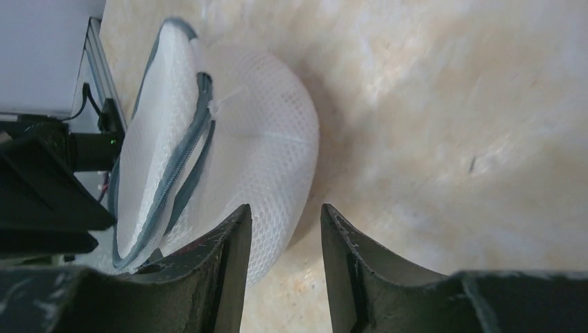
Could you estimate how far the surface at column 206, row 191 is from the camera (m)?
0.177 metres.
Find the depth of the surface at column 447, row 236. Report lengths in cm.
15.4 centimetres.
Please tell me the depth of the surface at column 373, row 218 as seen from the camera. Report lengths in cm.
18.4 centimetres.
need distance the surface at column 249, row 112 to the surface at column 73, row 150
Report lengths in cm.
39.6 centimetres.
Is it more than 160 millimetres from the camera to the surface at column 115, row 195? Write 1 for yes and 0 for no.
1
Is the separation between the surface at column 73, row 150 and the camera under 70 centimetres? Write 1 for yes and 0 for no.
1
